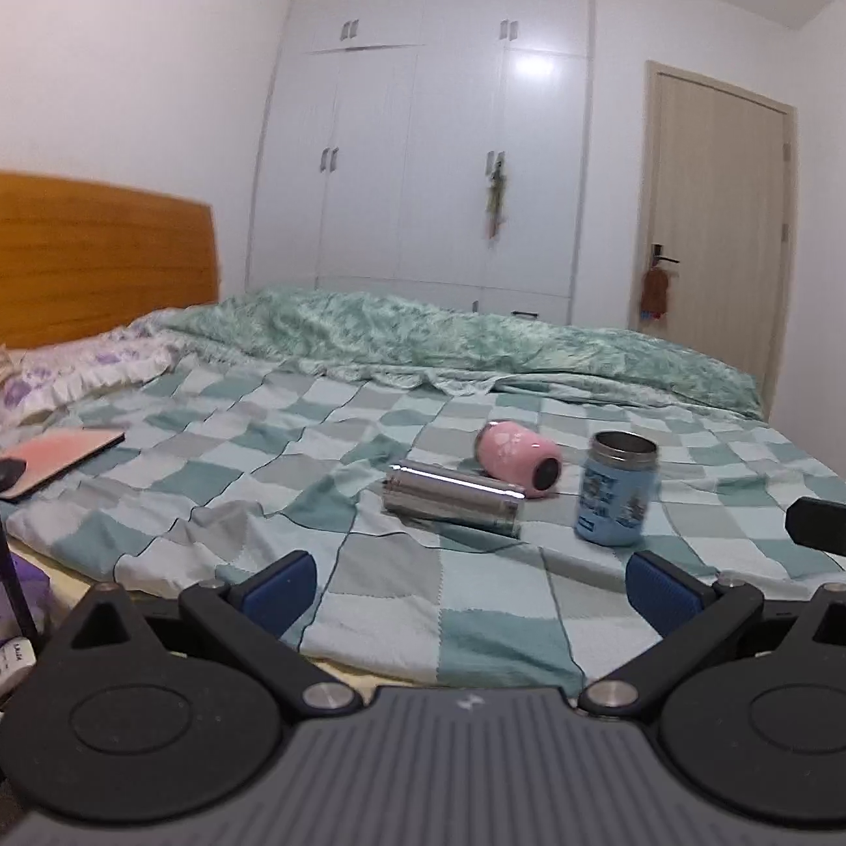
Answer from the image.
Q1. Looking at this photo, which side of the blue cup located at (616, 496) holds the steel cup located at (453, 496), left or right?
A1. left

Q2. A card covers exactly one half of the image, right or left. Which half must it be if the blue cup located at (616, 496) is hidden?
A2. right

